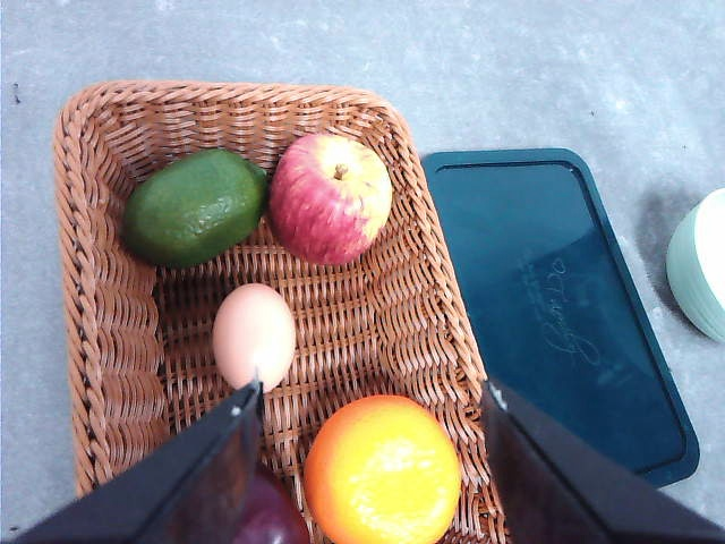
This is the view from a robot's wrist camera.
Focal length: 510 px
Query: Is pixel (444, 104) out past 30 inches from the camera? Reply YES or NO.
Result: NO
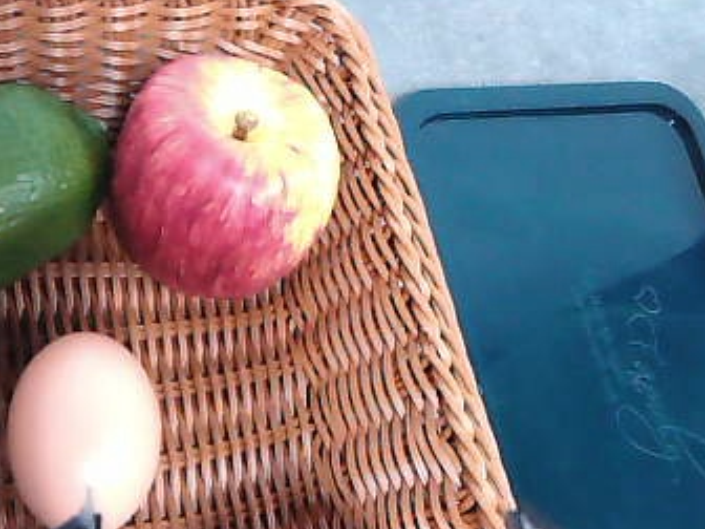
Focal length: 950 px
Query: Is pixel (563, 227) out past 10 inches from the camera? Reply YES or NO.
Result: YES
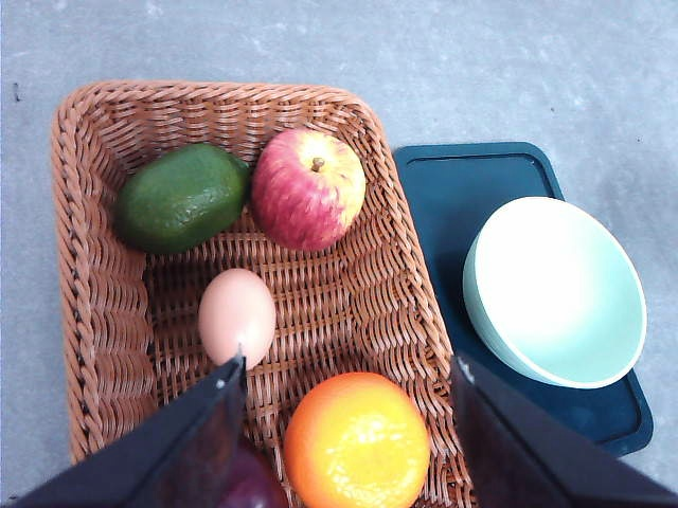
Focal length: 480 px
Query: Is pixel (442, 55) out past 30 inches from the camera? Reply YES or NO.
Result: NO
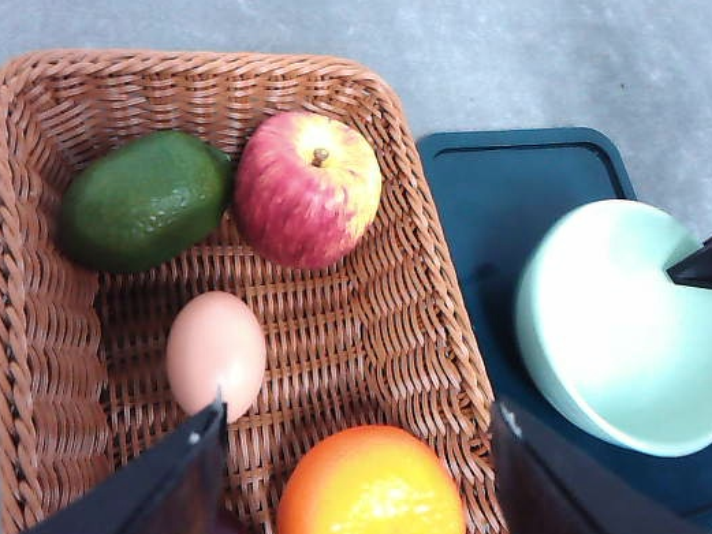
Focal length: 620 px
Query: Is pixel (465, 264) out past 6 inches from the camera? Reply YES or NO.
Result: YES
